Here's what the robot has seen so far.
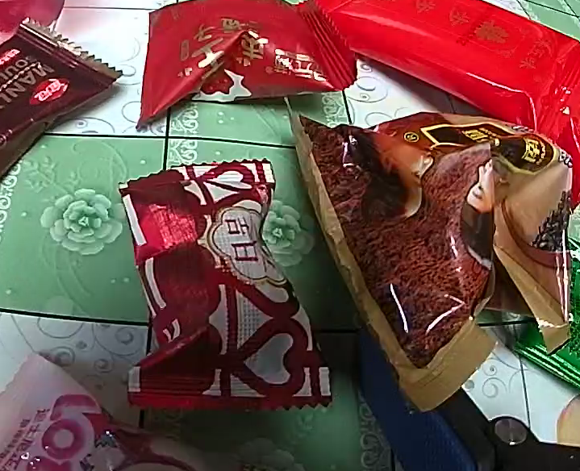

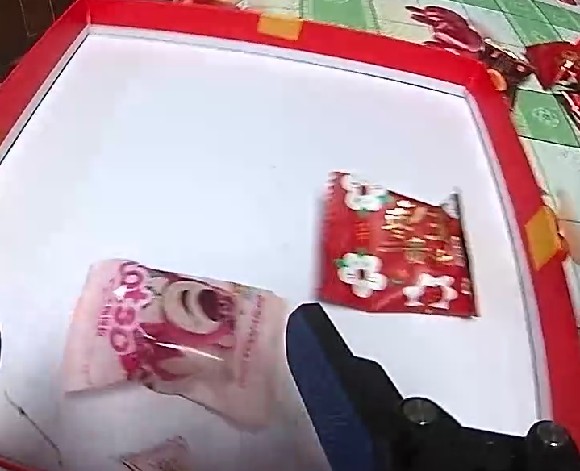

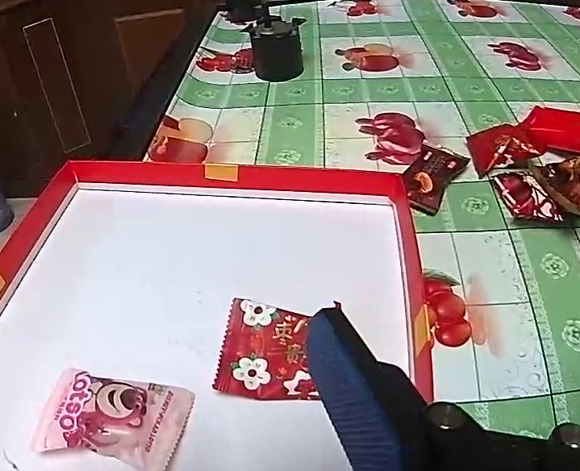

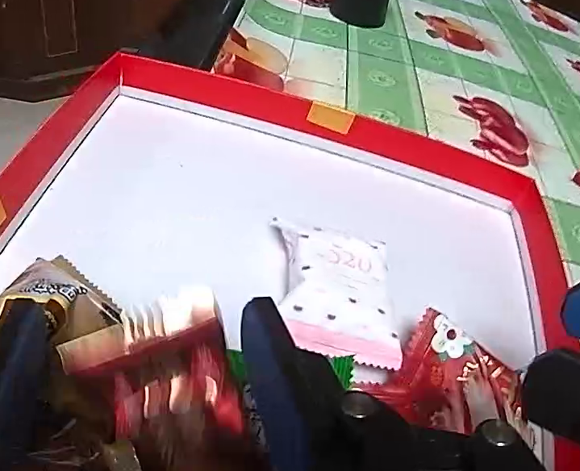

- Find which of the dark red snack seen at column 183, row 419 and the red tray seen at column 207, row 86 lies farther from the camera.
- the red tray
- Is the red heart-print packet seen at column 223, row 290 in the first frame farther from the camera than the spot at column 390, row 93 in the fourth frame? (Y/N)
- N
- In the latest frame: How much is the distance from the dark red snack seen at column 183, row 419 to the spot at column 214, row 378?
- 1.3 centimeters
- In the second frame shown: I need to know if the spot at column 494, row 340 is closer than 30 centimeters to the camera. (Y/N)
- Y
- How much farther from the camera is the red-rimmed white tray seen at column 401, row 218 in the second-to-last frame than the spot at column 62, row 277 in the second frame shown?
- 16.5 centimeters
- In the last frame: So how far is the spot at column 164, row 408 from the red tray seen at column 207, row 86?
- 19.4 centimeters
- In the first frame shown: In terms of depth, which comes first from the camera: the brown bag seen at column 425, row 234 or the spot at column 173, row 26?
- the brown bag seen at column 425, row 234
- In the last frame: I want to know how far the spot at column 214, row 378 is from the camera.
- 11.8 centimeters
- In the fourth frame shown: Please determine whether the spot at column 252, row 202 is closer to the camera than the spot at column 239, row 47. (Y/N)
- Y
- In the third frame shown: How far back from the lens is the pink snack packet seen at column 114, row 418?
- 21.2 centimeters
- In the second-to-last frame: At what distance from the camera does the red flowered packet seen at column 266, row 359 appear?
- 25.6 centimeters
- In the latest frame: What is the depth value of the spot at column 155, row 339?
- 11.8 centimeters
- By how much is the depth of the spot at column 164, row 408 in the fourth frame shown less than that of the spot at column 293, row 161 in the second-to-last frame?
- 30.8 centimeters
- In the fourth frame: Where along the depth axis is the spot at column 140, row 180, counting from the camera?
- 22.7 centimeters
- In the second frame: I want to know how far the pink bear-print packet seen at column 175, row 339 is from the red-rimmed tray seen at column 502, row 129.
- 21.3 centimeters
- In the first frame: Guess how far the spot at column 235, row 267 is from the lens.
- 10.6 centimeters
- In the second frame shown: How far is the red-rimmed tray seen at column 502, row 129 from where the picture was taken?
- 26.0 centimeters
